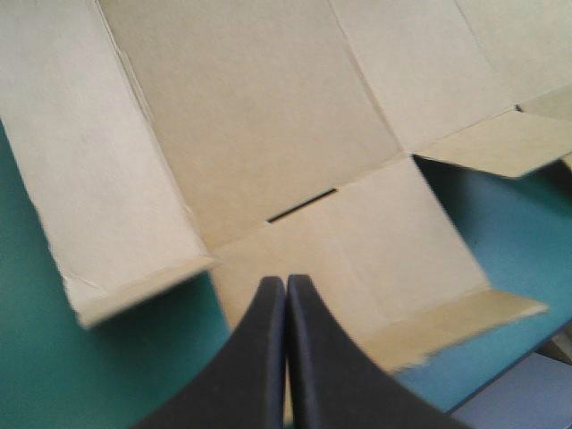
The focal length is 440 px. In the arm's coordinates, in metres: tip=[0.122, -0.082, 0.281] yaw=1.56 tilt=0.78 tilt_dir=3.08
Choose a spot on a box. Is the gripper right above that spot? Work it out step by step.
Box: at (264, 187)
Where the gripper would land: (274, 360)
Gap right in the picture ≈ -0.005 m
Gap up in the picture ≈ 0.134 m
Picture right, in the arm's axes = (cos(yaw), sin(yaw)) = (cos(1.56), sin(1.56)) = (0.011, 1.000)
Picture up, in the arm's axes = (-sin(yaw), cos(yaw)) = (-1.000, 0.011)
Move = gap right * picture right + gap up * picture up = -0.005 * (0.011, 1.000) + 0.134 * (-1.000, 0.011) = (-0.134, -0.004) m
New position = tip + move = (0.122, -0.082) + (-0.134, -0.004) = (-0.012, -0.086) m
Distance to move = sqrt((-0.134)^2 + (-0.004)^2) = 0.134 m
Lined up (within 0.02 m)? 0.134 >= 0.02, so no
